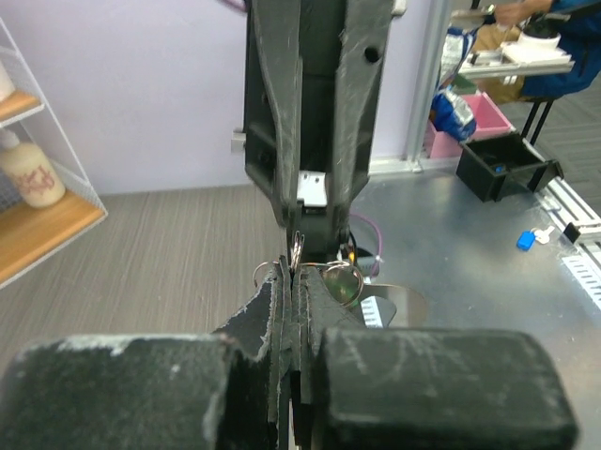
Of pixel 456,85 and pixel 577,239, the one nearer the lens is pixel 577,239.
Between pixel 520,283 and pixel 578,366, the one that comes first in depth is pixel 578,366.
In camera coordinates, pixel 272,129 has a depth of 186 mm.
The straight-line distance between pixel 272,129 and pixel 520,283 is 574 mm.
